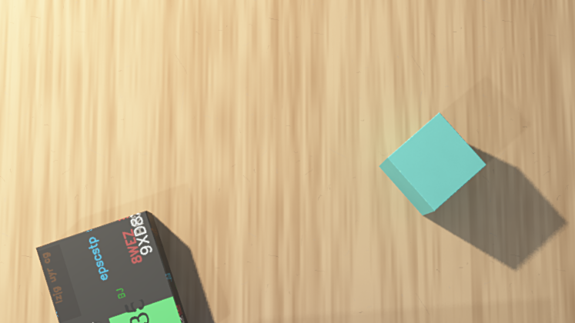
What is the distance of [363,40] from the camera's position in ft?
1.89

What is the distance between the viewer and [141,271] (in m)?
0.53

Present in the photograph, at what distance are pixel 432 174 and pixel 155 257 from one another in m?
0.18

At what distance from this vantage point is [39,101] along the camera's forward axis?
1.860ft

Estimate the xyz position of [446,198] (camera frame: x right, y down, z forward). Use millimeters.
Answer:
(98, 22, 520)

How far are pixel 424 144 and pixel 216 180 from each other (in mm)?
139

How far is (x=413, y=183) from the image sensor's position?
0.52 m

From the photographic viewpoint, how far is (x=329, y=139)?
0.57 meters

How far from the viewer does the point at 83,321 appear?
1.709 ft

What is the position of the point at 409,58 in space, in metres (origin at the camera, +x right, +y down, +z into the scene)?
(0.083, -0.070, 0.576)

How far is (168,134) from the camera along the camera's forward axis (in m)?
0.57

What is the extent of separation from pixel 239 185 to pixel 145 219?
0.223 feet

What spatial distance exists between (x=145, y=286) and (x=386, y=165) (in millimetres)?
169

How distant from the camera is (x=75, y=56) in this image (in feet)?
1.87

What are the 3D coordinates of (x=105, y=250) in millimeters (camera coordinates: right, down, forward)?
(-112, 55, 527)

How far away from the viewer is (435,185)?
521 millimetres
